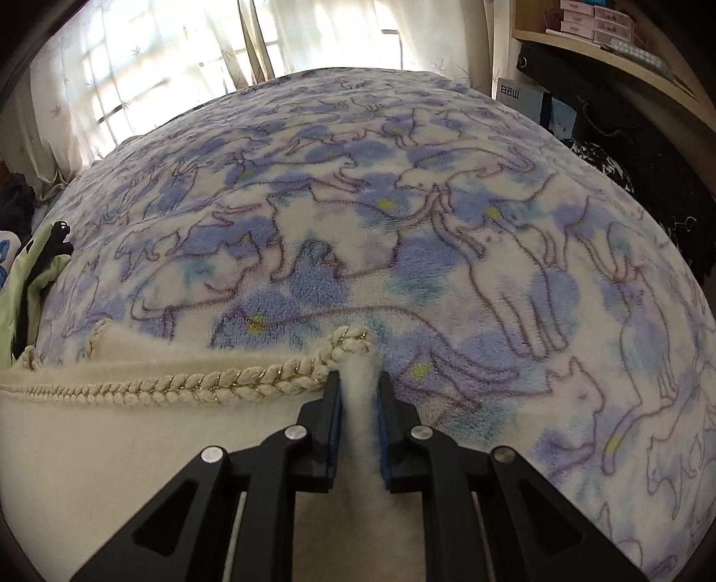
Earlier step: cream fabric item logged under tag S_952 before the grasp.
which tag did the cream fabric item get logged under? S_952
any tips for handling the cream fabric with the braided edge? Pinch the edge firmly, lift slowly, avoid snagging the braid
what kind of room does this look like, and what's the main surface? Looks like a bedroom, with a covered bed
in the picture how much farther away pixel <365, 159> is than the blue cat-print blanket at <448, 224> 5.9 cm
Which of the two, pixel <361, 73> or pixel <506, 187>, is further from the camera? Pixel <361, 73>
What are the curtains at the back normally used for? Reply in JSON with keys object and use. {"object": "curtains", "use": "covering a window for privacy and to block light"}
